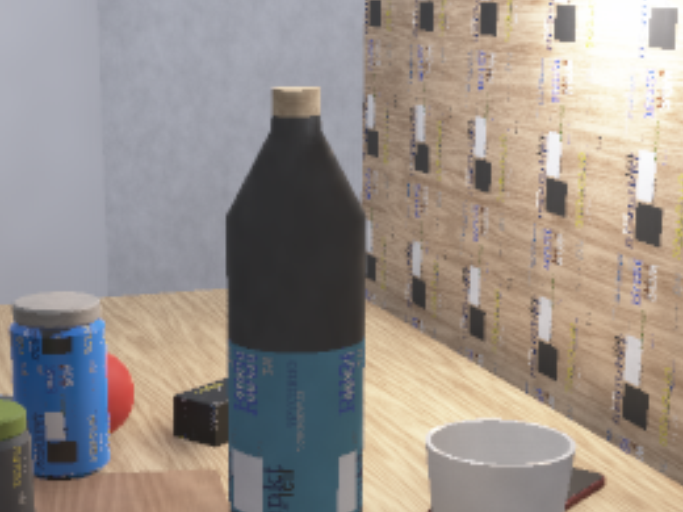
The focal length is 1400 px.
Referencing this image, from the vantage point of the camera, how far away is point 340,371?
867 mm

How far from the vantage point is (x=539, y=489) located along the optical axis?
2.607ft

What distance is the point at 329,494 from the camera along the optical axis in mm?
878

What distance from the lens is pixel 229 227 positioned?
86.5 centimetres

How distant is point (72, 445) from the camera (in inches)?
41.60
